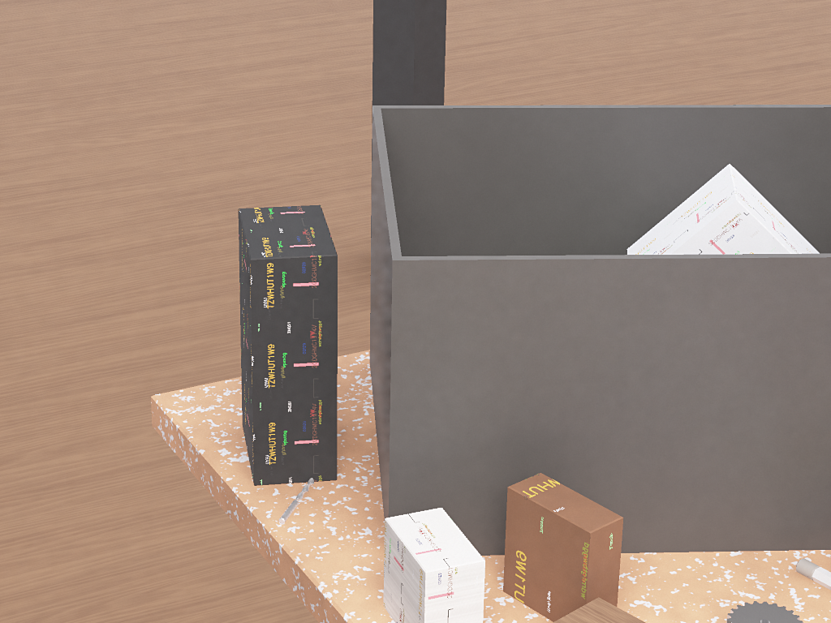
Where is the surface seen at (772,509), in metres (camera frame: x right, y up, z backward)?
(0.244, -0.135, -1.384)

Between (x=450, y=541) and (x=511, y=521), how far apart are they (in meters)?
0.061

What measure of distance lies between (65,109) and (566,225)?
2.939 meters

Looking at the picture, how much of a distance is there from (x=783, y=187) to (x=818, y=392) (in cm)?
29.8

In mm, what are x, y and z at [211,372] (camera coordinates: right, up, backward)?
(-327, -98, -3251)

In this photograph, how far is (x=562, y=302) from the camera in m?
1.309

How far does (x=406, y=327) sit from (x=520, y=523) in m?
0.146

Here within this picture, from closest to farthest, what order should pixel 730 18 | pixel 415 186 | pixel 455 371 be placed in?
1. pixel 455 371
2. pixel 415 186
3. pixel 730 18

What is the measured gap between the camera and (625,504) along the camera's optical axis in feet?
4.512

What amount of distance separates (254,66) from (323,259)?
3346 millimetres

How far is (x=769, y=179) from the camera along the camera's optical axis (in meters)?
1.600

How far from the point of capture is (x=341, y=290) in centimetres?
355.0

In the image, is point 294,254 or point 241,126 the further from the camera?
point 241,126

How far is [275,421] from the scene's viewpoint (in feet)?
4.744

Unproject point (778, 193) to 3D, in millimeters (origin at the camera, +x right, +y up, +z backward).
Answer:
(287, 93, -1606)

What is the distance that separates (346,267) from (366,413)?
2080 millimetres

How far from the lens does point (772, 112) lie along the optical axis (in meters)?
1.577

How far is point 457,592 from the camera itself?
4.118ft

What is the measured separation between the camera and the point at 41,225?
3.796 meters

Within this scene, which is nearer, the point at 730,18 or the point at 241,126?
the point at 241,126

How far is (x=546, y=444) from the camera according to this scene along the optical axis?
1352 millimetres

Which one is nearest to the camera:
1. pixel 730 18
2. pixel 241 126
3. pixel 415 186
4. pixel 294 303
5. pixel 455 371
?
pixel 455 371
